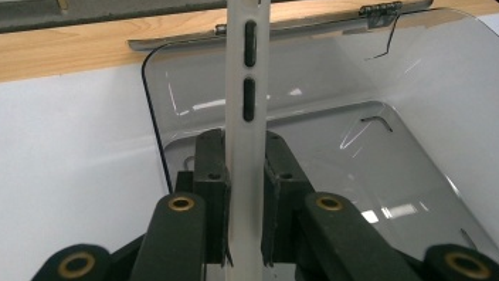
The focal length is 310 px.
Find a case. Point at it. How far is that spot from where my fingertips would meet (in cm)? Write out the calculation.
Where the fingertips would meet: at (232, 158), depth ≈ 11.4 cm
Case: at (247, 74), depth ≈ 8.5 cm
Forward = object depth − fingertip depth = 8.5 − 11.4 = -2.9 cm
Right of the fingertips ≈ 0.2 cm
Down from the fingertips ≈ -2.5 cm
Distance = √(forward² + right² + down²) = √((-2.9)² + 0.2² + (-2.5)²) = 3.8 cm
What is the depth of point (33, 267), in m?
0.195
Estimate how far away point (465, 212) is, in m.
0.235
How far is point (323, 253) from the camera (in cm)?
6.2
